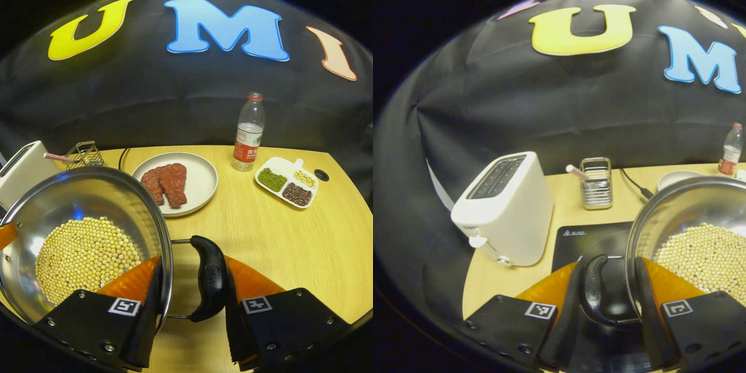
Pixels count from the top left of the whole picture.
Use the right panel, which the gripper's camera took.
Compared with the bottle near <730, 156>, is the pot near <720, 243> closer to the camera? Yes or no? yes
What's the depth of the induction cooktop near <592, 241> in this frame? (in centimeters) 27.7 cm, roughly.
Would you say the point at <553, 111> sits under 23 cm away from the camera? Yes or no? no
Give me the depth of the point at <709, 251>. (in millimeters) 136 mm or so.
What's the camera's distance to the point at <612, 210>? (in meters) 0.404 m or so.
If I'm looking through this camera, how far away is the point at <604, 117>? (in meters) Its depth is about 0.454 m.
